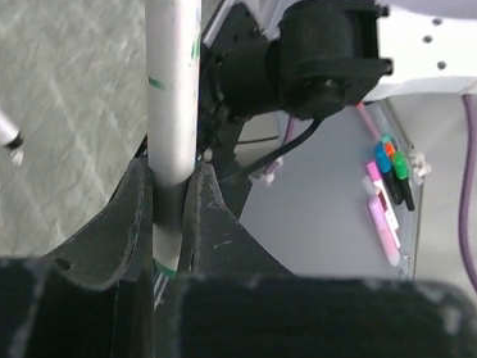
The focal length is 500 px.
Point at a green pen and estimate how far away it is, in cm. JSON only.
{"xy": [172, 59], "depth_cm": 11.0}
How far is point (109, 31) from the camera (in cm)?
38.1
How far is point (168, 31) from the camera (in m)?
0.11
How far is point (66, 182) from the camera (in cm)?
32.8
